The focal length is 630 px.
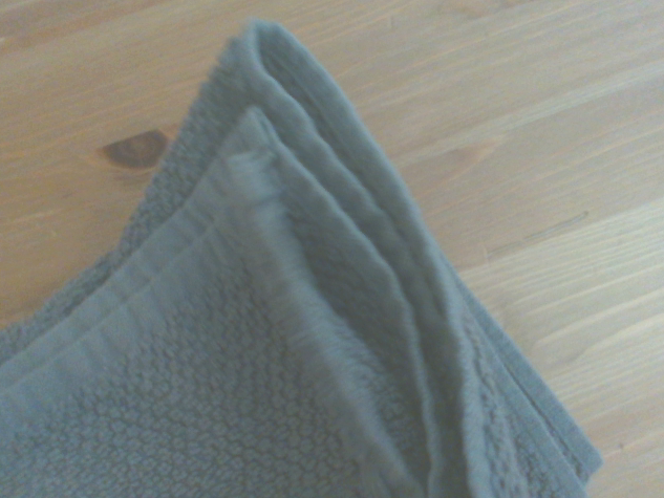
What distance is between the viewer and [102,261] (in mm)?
241

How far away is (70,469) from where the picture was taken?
0.227 meters

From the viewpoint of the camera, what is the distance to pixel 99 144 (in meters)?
0.249

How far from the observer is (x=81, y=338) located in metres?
0.229

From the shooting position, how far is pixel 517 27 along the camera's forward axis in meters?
0.264

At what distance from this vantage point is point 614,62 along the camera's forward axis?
0.264 metres

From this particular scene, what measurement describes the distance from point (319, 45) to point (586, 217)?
5.02 inches

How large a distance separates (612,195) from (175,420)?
0.190 meters

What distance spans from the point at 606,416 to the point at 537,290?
0.179 feet

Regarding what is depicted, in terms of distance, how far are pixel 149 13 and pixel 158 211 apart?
0.082 meters

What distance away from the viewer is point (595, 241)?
0.836 ft

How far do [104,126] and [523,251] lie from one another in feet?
0.565

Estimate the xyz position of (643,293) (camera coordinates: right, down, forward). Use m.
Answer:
(0.123, 0.017, 0.253)

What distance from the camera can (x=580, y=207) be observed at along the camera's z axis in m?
0.256

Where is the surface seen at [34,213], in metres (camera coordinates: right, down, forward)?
(-0.114, -0.014, 0.245)

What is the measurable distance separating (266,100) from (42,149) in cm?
9.0

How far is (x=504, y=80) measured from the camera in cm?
26.1

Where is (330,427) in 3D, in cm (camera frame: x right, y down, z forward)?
(0.0, 6.5, 23.0)
